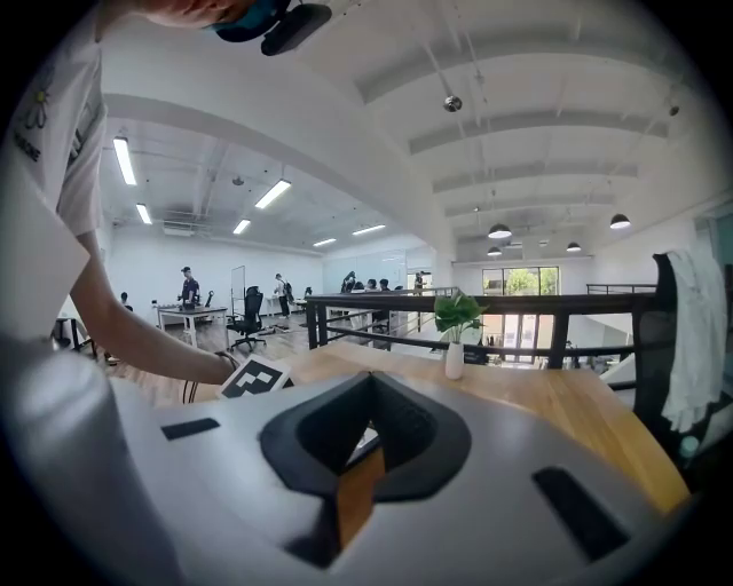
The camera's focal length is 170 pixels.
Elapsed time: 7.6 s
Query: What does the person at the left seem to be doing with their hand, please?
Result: Holding a black-and-white marker
Query: From where the camera sits, does point [282, 357] lie nearer than point [511, 325]?
Result: Yes
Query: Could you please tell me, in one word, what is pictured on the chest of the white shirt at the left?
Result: Flower
Query: Using depth, how far is point [282, 357] from the green plant seen at [456, 343]? Roughly is fine. Tell me briefly.
Result: About 2.6 m apart.
Query: Does the green plant seen at [456, 343] lie beyond 0.29 m of the camera?
Result: Yes
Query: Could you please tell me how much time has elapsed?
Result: 7.6 s
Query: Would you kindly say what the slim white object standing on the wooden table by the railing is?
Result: A vase with leaves
